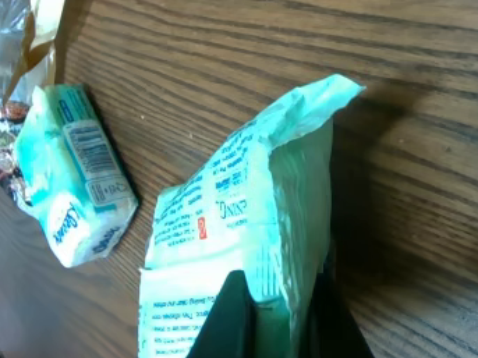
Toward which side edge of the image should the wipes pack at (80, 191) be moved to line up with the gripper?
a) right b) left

a)

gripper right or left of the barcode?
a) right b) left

a)

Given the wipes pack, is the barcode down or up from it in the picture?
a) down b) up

b)

